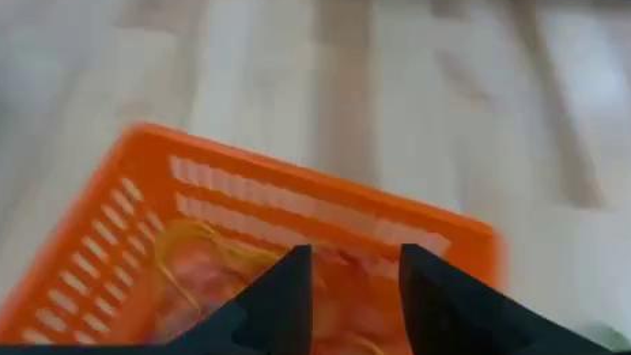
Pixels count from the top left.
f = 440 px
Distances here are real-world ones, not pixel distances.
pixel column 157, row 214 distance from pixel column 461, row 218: 0.132 meters.
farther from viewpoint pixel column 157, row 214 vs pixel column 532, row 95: Pixel column 532, row 95.
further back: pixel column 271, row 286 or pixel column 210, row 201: Pixel column 210, row 201.
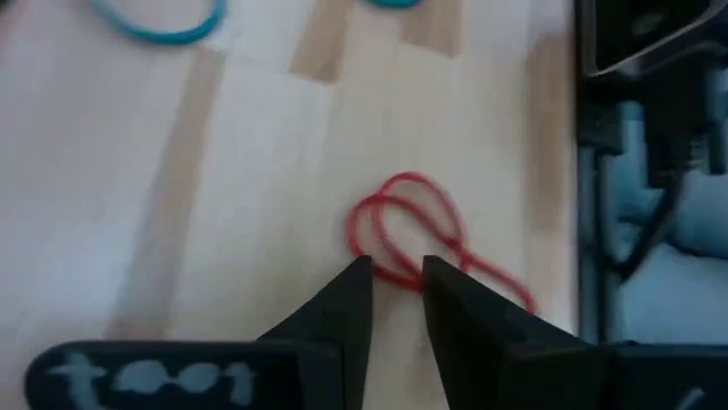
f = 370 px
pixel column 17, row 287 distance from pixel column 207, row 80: 0.072 meters.
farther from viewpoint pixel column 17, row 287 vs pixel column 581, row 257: Pixel column 581, row 257.
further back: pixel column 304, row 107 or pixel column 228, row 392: Pixel column 304, row 107.
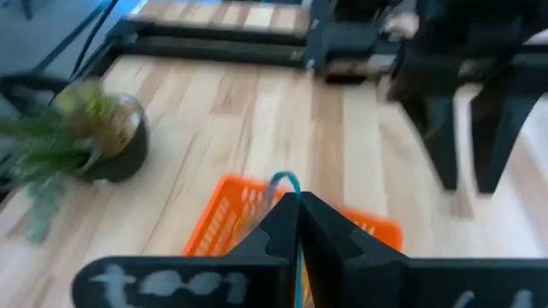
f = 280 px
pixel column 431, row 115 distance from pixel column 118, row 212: 0.294 meters.
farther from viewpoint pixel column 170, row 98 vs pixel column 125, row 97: Pixel column 170, row 98.
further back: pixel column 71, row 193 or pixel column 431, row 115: Pixel column 71, row 193.
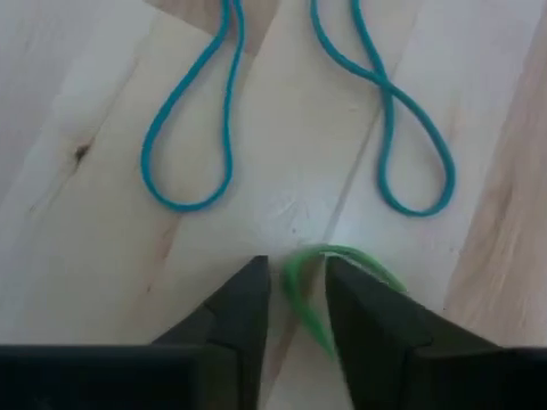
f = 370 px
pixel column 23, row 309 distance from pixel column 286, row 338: 0.070 meters.
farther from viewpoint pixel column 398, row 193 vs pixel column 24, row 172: Pixel column 398, row 193.
